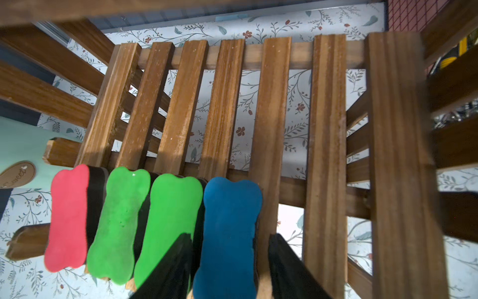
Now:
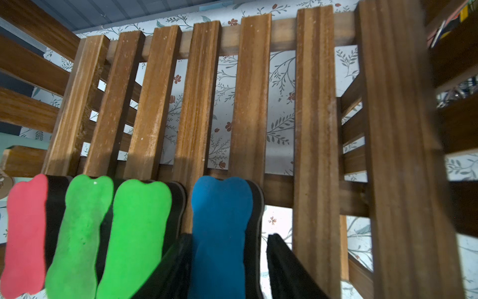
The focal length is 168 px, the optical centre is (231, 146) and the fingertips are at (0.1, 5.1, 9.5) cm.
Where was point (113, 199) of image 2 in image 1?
[150, 189]
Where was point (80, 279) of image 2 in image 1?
[119, 257]
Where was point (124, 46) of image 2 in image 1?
[156, 55]
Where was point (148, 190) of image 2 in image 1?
[182, 183]
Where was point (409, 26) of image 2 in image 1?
[411, 58]
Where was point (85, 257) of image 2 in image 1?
[123, 238]
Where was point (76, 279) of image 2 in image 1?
[115, 256]
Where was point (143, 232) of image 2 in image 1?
[177, 219]
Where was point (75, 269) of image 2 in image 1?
[114, 248]
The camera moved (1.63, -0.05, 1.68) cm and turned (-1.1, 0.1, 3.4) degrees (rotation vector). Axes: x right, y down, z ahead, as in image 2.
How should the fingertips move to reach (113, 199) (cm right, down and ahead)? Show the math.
Match in image 1: (150, 189)
Lens distortion: small
Without the rotation = (150, 189) rotated by (1.1, -0.1, -3.4) degrees = (153, 190)
Parallax in x = 153 - 113 = 40 px
Pixels from centre = 153 - 231 = -78 px
Depth = (focal length * move right - pixels from centre * move ahead) / parallax = (168 * 1.63 - (-78) * 1.68) / 40 = (273.84 - (-131.04)) / 40 = 404.88 / 40 = 10.1 cm
Right of the camera ~ -7.1 cm
Down from the camera ~ 3.0 cm
From the fingertips = (right, down, depth) - fingertips = (-7.1, 3.0, 10.1) - (0.1, 5.1, 9.5) = (-7.2, -2.1, 0.6) cm
Would closing now pinch that exact spot? no
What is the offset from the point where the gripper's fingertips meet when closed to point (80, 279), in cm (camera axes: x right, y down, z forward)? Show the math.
Match in image 1: (119, 257)
Lens distortion: small
Without the rotation = (119, 257) rotated by (1.1, -0.1, -3.4) degrees = (127, 259)
Parallax in x = 127 - 80 = 47 px
Pixels from centre = 127 - 231 = -104 px
Depth = (focal length * move right - pixels from centre * move ahead) / parallax = (168 * 1.63 - (-104) * 1.68) / 47 = (273.84 - (-174.72)) / 47 = 448.56 / 47 = 9.5 cm
Right of the camera ~ -8.6 cm
Down from the camera ~ 7.1 cm
From the fingertips = (right, down, depth) - fingertips = (-8.6, 7.1, 9.5) - (0.1, 5.1, 9.5) = (-8.7, 2.0, 0.0) cm
Would closing now pinch that exact spot? no
